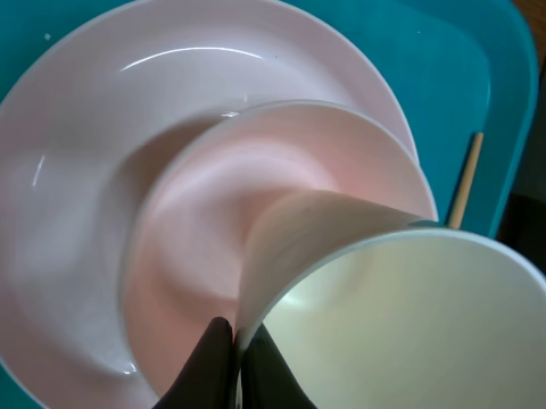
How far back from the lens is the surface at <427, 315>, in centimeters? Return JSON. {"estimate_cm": 12.8}
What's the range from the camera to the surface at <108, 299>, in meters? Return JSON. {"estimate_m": 0.146}
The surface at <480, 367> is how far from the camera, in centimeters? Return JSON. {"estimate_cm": 11.5}
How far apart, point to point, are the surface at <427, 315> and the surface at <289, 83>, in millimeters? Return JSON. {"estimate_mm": 105}
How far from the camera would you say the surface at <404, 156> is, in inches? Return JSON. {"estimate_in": 6.3}
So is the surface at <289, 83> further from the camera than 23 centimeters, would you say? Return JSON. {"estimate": false}
